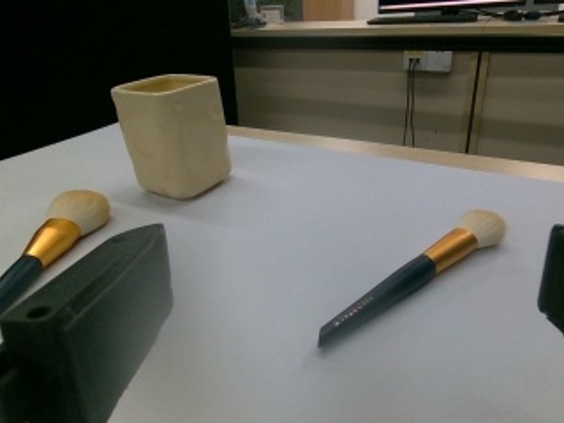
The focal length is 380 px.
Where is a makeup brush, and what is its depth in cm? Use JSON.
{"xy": [480, 230], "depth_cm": 28.3}
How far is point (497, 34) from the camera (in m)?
1.057
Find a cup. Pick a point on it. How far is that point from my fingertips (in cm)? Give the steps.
Where the fingertips would meet: at (350, 233), depth ≈ 11.2 cm
Cup: at (168, 104), depth ≈ 33.8 cm
Ahead = object depth - fingertip depth = 33.8 - 11.2 = 22.6 cm
Right of the fingertips ≈ -14.3 cm
Down from the fingertips ≈ -10.0 cm
Distance = √(ahead² + right² + down²) = √(22.6² + (-14.3)² + (-10.0)²) = 28.6 cm
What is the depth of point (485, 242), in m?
0.282
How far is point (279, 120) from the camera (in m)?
1.749
